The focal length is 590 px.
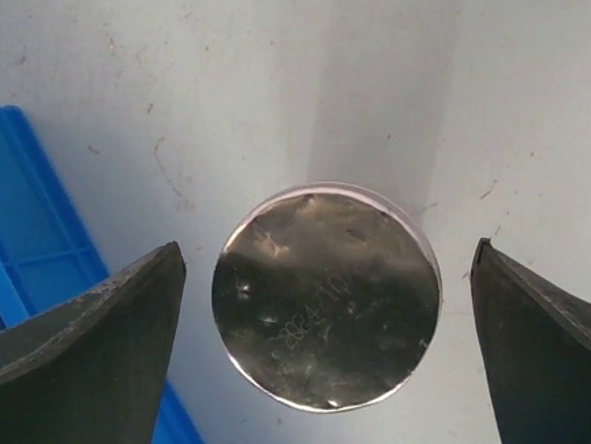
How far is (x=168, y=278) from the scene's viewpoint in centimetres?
13.7

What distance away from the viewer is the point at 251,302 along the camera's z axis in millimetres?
149

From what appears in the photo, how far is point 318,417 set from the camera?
11.83 inches

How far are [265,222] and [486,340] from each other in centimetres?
6.0

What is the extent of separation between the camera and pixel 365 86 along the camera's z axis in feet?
0.95

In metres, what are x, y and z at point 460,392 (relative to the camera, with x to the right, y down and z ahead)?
(0.082, 0.084, 0.289)

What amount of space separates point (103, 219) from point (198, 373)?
94mm

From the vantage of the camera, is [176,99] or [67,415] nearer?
[67,415]

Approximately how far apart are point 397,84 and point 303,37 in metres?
0.05

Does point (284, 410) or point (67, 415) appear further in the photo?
point (284, 410)

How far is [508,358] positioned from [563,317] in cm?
2.6

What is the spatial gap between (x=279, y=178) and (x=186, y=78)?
7.0 centimetres

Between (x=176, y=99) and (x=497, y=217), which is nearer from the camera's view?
(x=497, y=217)

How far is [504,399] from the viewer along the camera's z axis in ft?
0.40

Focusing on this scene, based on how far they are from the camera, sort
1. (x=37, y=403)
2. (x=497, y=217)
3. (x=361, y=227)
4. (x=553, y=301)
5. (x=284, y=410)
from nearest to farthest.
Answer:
(x=37, y=403) → (x=553, y=301) → (x=361, y=227) → (x=497, y=217) → (x=284, y=410)

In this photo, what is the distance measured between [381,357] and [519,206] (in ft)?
0.55

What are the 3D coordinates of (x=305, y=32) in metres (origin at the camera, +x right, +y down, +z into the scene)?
(0.005, -0.095, 0.292)

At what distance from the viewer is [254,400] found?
0.30 meters

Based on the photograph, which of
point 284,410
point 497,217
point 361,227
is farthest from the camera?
point 284,410

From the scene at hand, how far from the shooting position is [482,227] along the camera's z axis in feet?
0.93

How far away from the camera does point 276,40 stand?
0.29 meters

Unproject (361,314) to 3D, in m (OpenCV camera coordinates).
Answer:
(0.016, 0.023, 0.144)

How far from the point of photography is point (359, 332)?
0.14 meters
